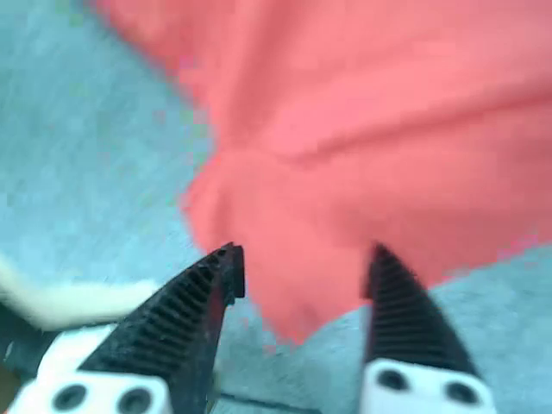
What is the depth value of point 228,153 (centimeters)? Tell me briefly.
From the viewpoint of this photo, point 228,153 is 19.0 centimeters away.

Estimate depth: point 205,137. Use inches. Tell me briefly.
The camera is separated from point 205,137 by 7.3 inches.

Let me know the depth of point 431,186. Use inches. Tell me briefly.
From where the picture was taken, point 431,186 is about 7.6 inches away.

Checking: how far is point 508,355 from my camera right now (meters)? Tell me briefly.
The distance from the camera to point 508,355 is 0.242 meters.

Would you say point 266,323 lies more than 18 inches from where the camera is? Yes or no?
No.

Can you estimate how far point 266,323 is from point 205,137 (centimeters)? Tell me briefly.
In the real scene, point 205,137 and point 266,323 are separated by 11.8 centimeters, point to point.

